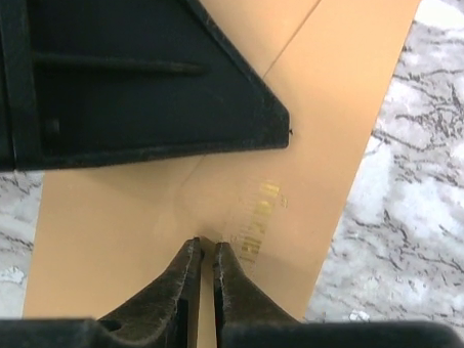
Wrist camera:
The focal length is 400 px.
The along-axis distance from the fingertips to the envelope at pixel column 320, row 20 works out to 4.7 cm.
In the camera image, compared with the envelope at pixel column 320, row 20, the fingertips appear lower.
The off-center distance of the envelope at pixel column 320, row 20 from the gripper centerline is 3.7 cm right.
